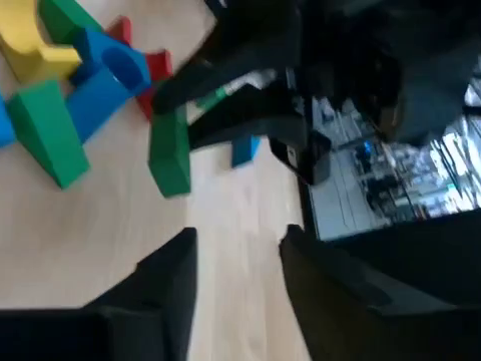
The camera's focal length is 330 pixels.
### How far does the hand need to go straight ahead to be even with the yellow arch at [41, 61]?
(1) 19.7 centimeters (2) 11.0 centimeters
(2)

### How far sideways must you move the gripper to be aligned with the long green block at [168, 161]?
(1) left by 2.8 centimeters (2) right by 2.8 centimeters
(1)

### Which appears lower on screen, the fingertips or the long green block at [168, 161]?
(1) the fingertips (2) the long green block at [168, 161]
(1)

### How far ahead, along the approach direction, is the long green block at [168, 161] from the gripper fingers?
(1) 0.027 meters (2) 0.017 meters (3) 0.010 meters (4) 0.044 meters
(4)

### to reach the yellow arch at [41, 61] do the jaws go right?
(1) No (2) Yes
(1)

